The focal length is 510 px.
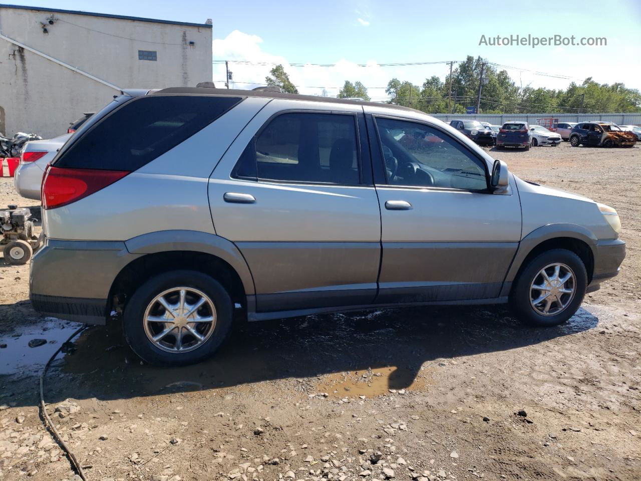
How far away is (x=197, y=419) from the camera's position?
3176 millimetres

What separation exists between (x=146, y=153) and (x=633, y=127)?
50501 millimetres

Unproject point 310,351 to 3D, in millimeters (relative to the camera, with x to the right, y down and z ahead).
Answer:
(-79, 896, 4137)

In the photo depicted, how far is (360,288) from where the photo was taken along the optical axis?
406 cm

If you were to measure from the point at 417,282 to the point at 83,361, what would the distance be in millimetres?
2656

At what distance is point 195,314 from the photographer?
3707 mm

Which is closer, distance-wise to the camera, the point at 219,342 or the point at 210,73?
the point at 219,342

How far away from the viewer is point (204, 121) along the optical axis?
12.2 ft

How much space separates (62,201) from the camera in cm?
342

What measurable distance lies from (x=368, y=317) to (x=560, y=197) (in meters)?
2.04

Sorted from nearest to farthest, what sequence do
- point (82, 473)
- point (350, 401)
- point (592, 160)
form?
point (82, 473)
point (350, 401)
point (592, 160)

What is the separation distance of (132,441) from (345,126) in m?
2.67

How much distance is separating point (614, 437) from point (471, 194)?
6.63 feet

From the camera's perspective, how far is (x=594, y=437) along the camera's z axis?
3115 millimetres

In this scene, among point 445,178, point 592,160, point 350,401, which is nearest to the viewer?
point 350,401

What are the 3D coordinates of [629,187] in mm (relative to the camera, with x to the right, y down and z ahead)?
(9179, -1571, 15297)

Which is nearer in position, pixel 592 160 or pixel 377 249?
pixel 377 249

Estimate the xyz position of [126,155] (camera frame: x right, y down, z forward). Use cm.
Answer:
(-133, -58, 353)

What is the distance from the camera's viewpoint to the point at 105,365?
3797 mm

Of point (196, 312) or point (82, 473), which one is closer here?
point (82, 473)

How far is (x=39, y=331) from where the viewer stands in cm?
439

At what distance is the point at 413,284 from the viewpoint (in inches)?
165

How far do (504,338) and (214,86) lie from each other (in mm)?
3272
